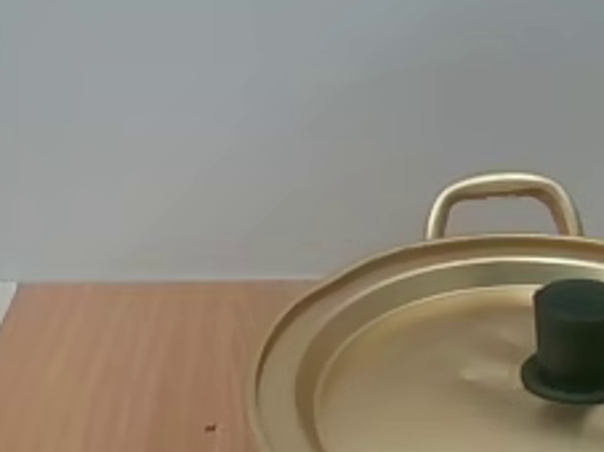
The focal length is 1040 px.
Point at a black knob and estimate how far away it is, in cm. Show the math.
Location: (576, 365)
Opposite edges: (576, 280), (576, 402)
Apparent size = 402 − 280 = 122 px
Actual size ≈ 3.1 cm
Distance from the camera = focal length × actual size / apparent size = 1040 × 3.1 / 122 = 26.4 cm
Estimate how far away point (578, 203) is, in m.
0.462
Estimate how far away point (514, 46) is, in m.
0.420
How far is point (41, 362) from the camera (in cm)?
42.6
